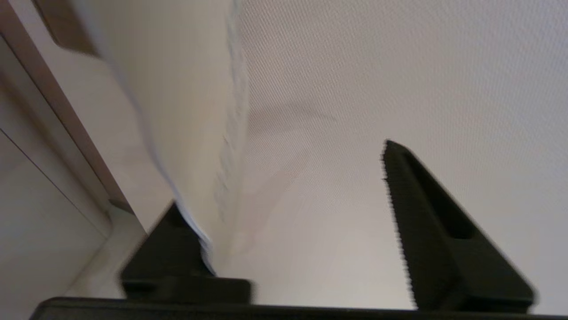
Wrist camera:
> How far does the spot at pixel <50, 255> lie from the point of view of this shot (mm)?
685 mm
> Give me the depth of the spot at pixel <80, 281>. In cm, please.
82.4 cm
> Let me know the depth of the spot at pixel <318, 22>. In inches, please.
6.8 in
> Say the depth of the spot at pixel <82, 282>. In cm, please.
82.3 cm
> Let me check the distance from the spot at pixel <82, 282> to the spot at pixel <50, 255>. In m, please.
0.189 m
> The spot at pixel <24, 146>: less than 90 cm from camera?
yes
